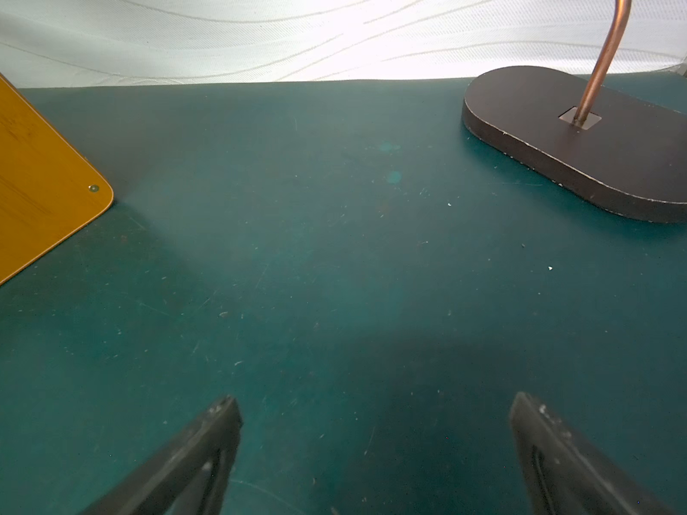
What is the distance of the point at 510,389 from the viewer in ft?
0.494

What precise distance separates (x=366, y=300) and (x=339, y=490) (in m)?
0.095

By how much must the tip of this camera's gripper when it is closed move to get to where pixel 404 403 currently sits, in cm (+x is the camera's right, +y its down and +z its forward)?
(2.4, 2.5, 6.0)

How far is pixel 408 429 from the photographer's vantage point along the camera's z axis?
149mm

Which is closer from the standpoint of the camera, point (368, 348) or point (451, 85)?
point (368, 348)

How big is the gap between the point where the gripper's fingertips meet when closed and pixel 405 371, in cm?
7.5

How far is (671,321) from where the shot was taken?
0.153m

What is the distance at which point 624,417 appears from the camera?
0.439 feet

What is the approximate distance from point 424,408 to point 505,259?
4.39 inches

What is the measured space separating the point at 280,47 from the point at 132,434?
0.416 meters

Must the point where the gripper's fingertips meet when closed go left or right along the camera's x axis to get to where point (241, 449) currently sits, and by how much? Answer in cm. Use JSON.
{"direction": "left", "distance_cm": 6.2}

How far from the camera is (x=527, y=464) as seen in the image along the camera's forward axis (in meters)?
0.087

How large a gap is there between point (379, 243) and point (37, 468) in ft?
0.739

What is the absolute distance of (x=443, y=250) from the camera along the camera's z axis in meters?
0.207

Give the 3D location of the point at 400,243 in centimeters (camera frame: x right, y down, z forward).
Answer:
(4.5, -1.0, 21.7)

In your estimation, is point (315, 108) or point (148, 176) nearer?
point (148, 176)

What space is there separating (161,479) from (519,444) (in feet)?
0.339

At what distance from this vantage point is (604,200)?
0.647ft

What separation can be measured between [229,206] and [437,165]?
0.633ft

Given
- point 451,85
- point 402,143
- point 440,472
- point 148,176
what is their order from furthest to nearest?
1. point 451,85
2. point 148,176
3. point 402,143
4. point 440,472

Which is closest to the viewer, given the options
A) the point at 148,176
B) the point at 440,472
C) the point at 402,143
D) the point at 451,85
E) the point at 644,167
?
the point at 440,472

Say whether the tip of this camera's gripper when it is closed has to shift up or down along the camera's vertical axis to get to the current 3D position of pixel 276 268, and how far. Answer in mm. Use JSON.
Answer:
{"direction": "up", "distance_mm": 41}

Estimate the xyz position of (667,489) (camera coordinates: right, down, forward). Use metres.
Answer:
(0.145, 0.097, 0.117)

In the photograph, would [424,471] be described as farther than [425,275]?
No

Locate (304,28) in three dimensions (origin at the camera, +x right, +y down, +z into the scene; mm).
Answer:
(-48, -273, 368)

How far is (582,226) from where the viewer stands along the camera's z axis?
19.9 centimetres

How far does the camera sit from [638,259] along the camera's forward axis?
17.8 cm
